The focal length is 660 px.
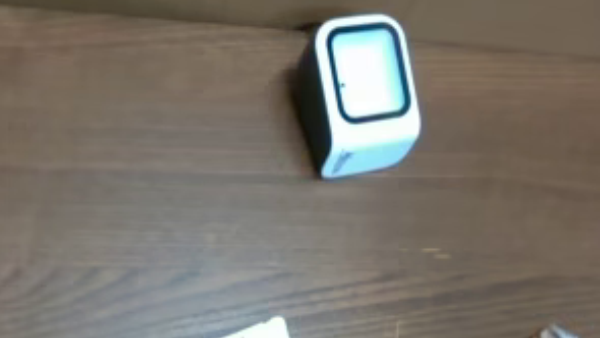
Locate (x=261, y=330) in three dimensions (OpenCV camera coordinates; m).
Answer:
(-0.033, 0.134, 0.541)

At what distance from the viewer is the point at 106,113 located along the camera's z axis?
0.59 m

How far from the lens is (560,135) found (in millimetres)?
748

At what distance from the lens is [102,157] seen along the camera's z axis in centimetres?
56.7

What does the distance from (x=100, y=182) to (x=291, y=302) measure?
0.20m

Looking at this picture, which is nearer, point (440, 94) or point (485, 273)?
point (485, 273)

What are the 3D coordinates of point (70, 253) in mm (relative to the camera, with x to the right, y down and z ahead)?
(-189, 69, 521)

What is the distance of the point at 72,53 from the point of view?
60.1 centimetres

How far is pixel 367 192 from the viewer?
0.64 meters

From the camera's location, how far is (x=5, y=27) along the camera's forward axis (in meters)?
0.59

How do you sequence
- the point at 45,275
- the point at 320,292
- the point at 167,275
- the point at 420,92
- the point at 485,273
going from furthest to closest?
the point at 420,92, the point at 485,273, the point at 320,292, the point at 167,275, the point at 45,275

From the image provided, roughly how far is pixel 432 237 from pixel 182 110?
10.35 inches

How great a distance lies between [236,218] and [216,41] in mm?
187

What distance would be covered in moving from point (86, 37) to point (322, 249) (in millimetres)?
296

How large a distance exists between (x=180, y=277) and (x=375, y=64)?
0.826 feet

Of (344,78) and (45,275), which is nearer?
(45,275)

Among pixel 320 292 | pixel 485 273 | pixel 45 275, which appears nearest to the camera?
pixel 45 275

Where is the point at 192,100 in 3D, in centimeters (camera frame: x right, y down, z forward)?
(-10.3, -6.4, 62.0)

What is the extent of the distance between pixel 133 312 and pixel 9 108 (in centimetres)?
21.2

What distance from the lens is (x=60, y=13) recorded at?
0.62m

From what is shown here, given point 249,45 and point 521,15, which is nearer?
point 249,45

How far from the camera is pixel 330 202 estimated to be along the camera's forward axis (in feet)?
2.04

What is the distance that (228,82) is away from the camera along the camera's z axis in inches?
25.28
